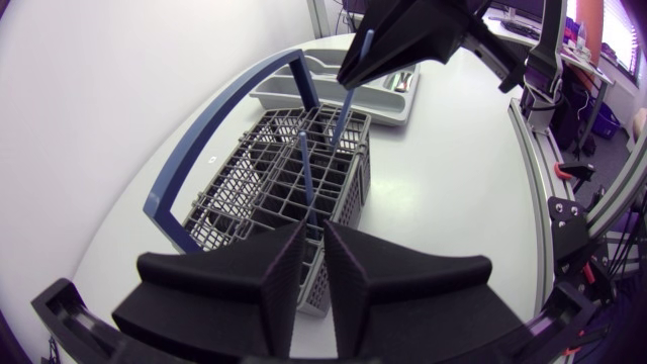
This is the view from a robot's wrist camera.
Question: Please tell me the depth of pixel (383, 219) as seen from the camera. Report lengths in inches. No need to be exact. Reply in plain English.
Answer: As far as I can tell, pixel (383, 219) is 12 inches from the camera.

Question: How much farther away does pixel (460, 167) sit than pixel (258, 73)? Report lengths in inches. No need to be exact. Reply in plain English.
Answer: Taking pixel (258, 73) as the reference, pixel (460, 167) is farther away by 6 inches.

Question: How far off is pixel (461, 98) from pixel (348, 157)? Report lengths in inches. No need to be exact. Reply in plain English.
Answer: From pixel (348, 157) to pixel (461, 98) it is 16 inches.

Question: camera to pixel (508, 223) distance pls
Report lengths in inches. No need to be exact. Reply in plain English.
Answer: From the viewpoint of this photo, pixel (508, 223) is 9 inches away.

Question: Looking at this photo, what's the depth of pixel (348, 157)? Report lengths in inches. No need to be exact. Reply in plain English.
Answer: Measured from the camera, pixel (348, 157) is 9 inches away.

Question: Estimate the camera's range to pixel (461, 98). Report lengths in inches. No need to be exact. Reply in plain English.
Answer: Pixel (461, 98) appears at a camera distance of 17 inches.

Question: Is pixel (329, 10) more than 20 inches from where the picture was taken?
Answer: Yes.

